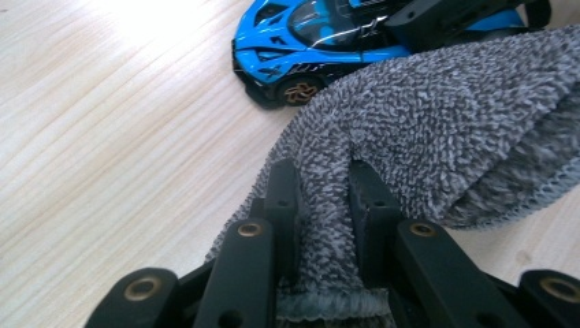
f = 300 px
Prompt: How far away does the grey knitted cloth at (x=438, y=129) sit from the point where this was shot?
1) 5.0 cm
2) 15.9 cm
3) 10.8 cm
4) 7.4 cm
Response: 4

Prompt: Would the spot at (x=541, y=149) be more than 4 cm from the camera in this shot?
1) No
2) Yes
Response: 2

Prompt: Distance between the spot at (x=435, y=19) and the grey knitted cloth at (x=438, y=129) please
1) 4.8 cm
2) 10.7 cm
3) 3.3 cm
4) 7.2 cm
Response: 4

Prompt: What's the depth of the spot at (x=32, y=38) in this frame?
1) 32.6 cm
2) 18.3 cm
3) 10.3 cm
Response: 2

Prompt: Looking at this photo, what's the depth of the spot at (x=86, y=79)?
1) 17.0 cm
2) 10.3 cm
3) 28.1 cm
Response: 1

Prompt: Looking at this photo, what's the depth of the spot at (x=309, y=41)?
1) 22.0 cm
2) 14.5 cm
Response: 2

